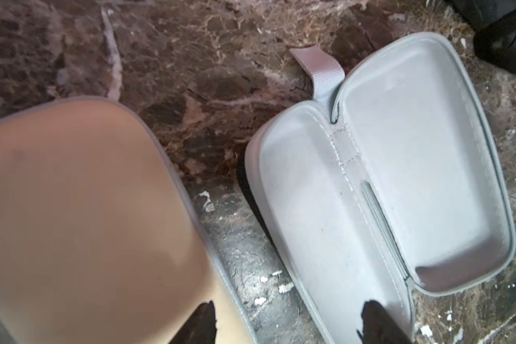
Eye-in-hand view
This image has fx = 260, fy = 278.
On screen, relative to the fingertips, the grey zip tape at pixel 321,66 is higher.
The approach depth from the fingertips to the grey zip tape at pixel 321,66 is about 107 millimetres.
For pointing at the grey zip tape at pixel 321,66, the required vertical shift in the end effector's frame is up.
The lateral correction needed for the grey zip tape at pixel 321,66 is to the right.
